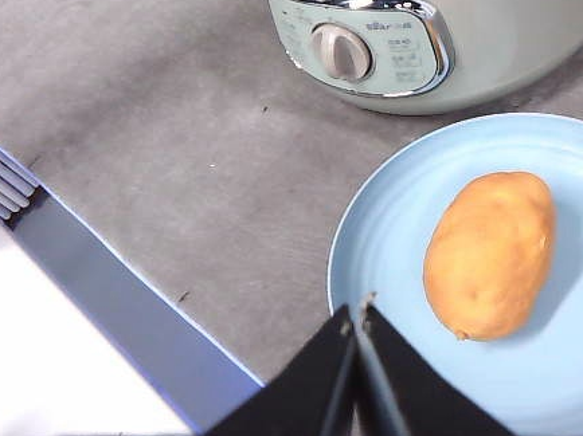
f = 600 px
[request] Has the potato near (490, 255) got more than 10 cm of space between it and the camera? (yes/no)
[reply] Yes
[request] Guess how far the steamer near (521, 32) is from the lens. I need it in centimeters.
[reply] The distance between the lens and the steamer near (521, 32) is 33.6 cm.
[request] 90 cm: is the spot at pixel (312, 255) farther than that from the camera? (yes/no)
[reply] No
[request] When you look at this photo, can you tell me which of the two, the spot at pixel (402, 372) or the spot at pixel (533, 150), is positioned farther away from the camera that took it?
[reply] Of the spot at pixel (402, 372) and the spot at pixel (533, 150), the more distant from the viewpoint is the spot at pixel (533, 150).
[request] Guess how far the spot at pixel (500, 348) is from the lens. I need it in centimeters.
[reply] The spot at pixel (500, 348) lies at roughly 31.5 cm from the camera.
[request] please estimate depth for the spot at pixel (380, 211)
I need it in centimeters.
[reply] The spot at pixel (380, 211) lies at roughly 37.6 cm from the camera.
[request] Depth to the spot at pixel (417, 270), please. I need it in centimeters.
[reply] From the lens, the spot at pixel (417, 270) is about 35.6 cm away.
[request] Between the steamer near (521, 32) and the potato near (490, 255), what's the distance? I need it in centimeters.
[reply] The potato near (490, 255) lies at a distance from the steamer near (521, 32) of about 14.0 cm.
